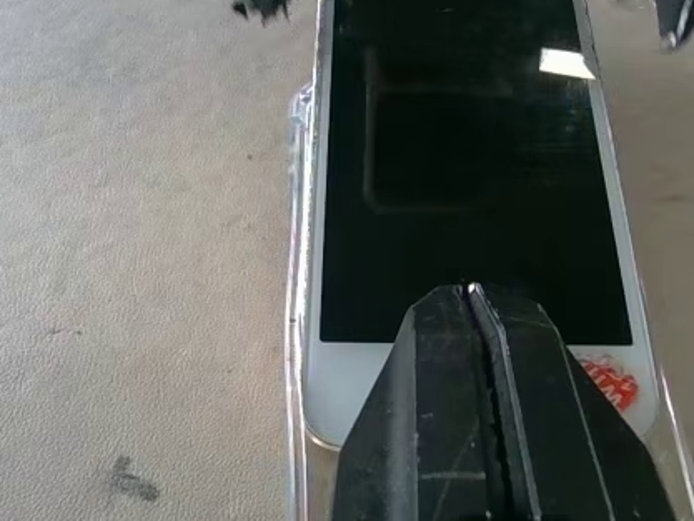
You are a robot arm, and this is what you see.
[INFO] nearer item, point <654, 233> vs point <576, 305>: point <576, 305>
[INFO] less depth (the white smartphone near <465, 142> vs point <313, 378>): point <313, 378>
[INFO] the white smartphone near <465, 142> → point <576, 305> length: 3.7 cm
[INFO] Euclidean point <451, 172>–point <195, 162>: 5.4 cm
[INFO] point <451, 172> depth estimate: 11.9 cm
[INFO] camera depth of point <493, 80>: 12.9 cm
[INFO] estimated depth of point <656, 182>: 13.7 cm
